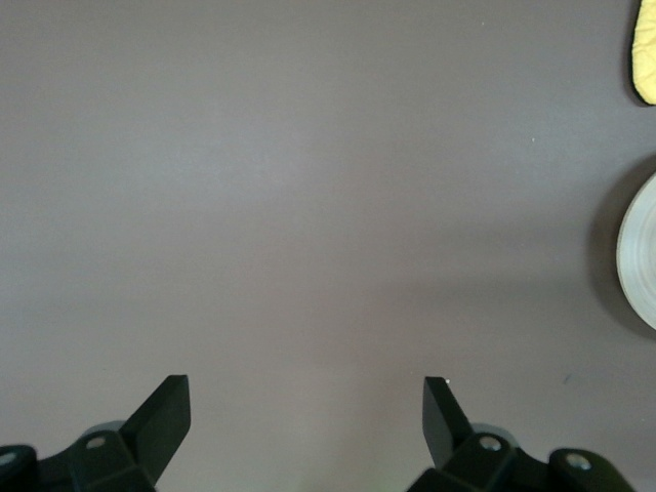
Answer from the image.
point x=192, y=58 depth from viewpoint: 58.8 cm
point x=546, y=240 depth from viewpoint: 59.8 cm
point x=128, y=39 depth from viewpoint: 59.0 cm
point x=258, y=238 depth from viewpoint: 62.0 cm
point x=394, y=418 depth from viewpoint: 65.2 cm
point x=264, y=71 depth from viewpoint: 58.4 cm
